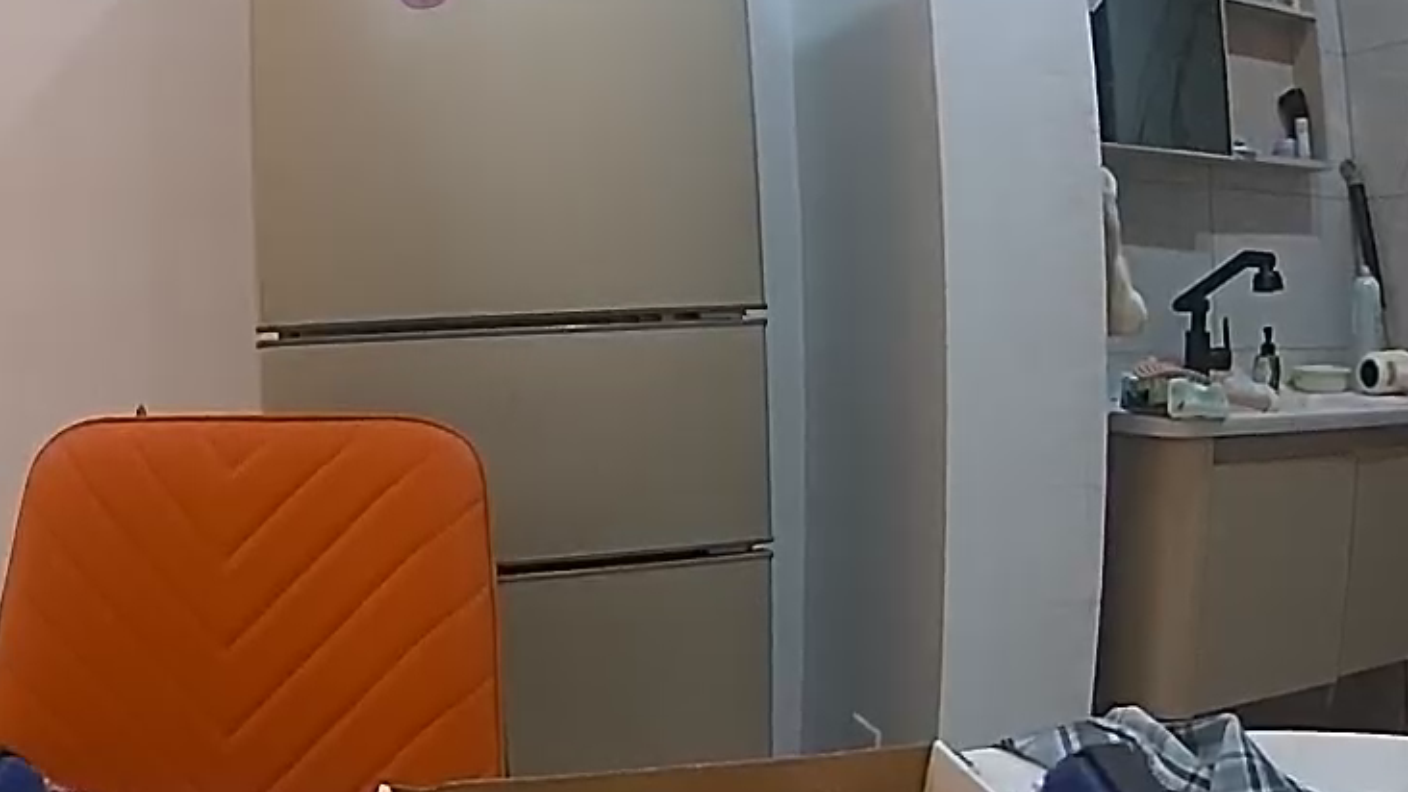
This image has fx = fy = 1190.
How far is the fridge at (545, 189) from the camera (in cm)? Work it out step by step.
Physical span ≈ 51.1 cm
Edges: (256, 200), (756, 182)
Span in pixels = √((756 - 256)² + (200 - 182)²) = 500 px
Depth = focal length · physical span / span in pixels = 1190 · 51.1 / 500 = 121.6 cm
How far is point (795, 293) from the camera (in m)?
1.779
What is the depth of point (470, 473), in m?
0.734
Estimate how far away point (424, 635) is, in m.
0.712
